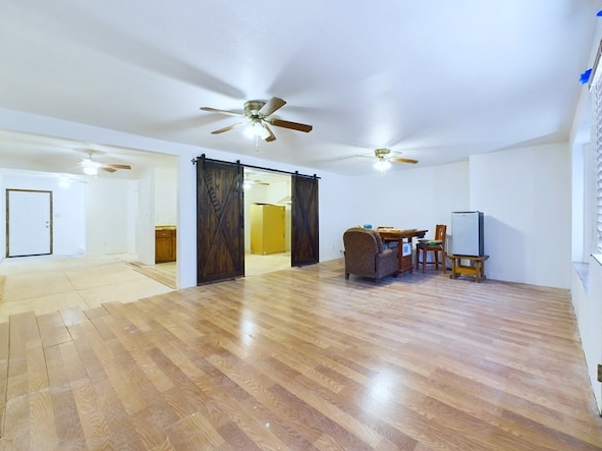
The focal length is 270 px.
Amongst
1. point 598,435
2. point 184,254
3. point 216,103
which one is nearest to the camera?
point 598,435

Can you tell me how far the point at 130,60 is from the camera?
6.84ft

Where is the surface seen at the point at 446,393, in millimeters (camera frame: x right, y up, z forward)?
(972, -1117, 1788)

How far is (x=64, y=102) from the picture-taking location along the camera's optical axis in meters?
2.86

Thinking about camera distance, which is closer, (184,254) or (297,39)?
(297,39)

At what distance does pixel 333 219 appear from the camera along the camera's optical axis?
24.4ft

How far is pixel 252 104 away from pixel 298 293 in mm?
2761

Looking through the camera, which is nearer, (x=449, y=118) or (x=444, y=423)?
(x=444, y=423)

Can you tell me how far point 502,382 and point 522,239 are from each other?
3.83m

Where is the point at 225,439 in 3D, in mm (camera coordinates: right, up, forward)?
(-400, -1137, 1442)

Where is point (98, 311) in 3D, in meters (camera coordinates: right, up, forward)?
(-2.60, -1.09, 3.46)

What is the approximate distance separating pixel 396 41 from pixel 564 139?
163 inches

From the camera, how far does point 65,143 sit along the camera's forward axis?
4.29m

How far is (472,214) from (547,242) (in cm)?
124

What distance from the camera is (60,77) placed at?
235 centimetres

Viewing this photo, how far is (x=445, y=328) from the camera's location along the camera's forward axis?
2.82 metres

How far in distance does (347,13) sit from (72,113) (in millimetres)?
3402

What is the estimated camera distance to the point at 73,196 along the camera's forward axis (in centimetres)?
898

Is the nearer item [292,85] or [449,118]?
[292,85]

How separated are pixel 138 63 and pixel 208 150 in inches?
107

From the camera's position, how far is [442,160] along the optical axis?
5.66 m

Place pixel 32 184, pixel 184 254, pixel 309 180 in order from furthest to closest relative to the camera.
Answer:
pixel 32 184, pixel 309 180, pixel 184 254

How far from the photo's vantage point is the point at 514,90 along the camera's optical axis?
254 centimetres
